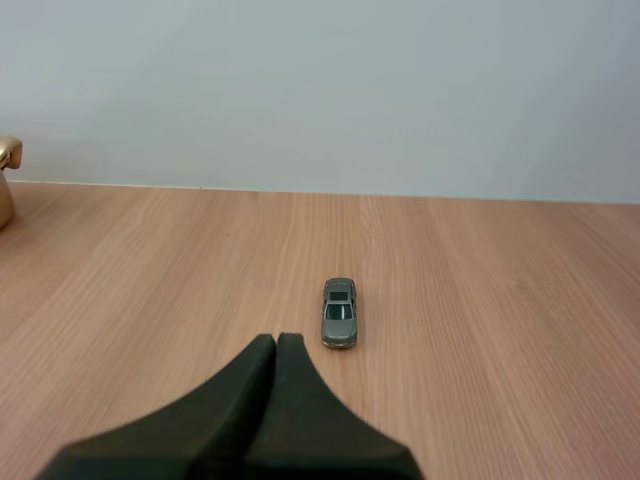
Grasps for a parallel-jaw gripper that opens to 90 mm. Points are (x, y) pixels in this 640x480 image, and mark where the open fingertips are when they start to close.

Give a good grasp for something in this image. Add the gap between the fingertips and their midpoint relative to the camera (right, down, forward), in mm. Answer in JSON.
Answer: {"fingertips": [[309, 315], [369, 317]], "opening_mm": 47, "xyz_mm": [13, 57, 303]}

